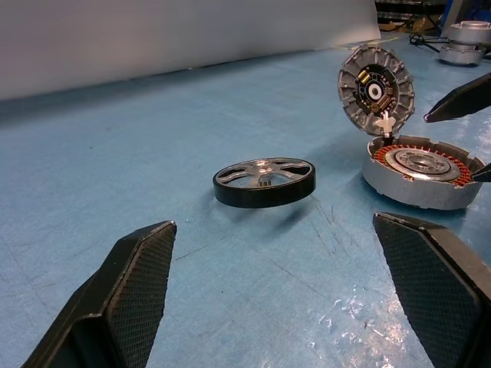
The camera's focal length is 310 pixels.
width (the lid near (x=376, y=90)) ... 8 cm
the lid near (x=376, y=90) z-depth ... 29 cm
